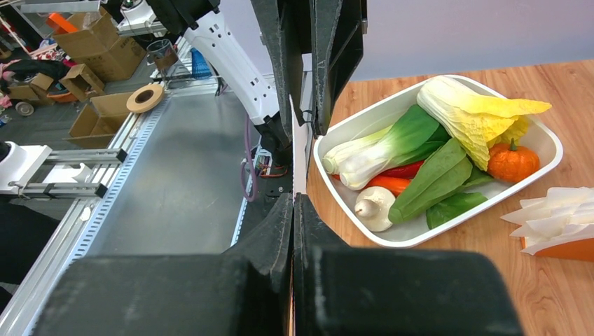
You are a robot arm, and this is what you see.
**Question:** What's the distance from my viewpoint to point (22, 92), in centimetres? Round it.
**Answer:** ~278 cm.

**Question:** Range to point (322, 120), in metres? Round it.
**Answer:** ~0.17 m.

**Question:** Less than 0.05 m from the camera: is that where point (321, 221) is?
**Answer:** No.

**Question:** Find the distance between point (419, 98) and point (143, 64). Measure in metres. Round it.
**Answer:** ~3.00 m.

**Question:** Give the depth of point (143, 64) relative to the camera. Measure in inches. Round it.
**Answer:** ~114 in.

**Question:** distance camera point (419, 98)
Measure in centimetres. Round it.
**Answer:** ~59 cm.

